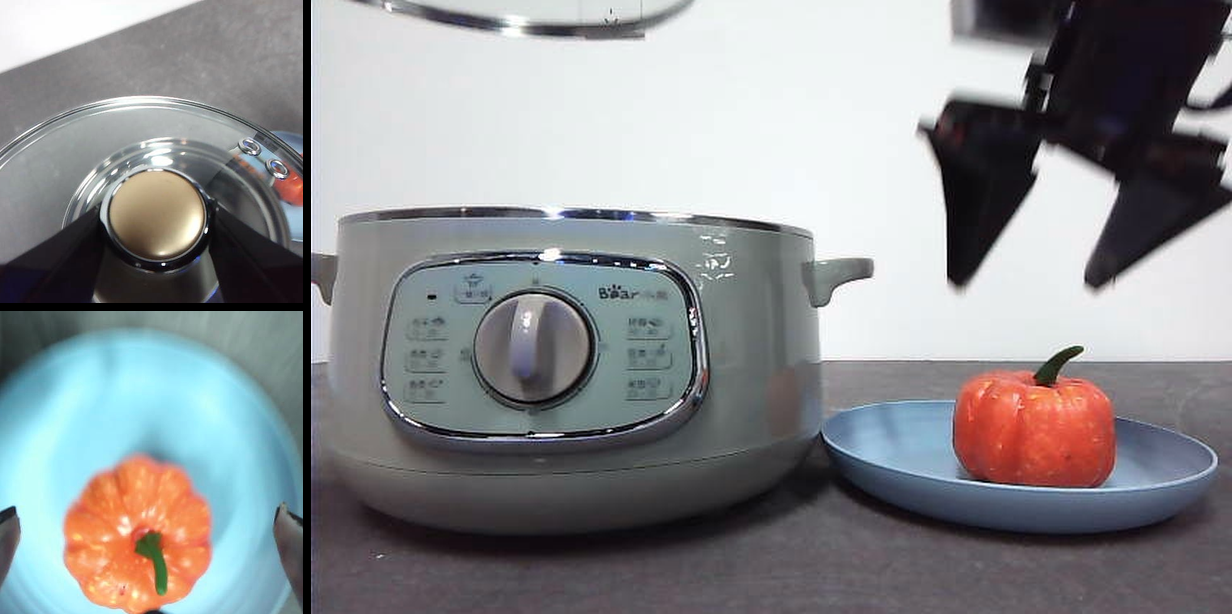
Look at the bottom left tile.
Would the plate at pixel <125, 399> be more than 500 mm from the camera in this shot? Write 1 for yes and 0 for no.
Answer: 0
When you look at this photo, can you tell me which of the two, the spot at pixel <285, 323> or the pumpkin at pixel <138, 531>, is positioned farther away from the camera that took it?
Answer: The spot at pixel <285, 323>, it's more distant.
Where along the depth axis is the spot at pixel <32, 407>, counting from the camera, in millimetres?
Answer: The camera is 226 mm from the spot at pixel <32, 407>.
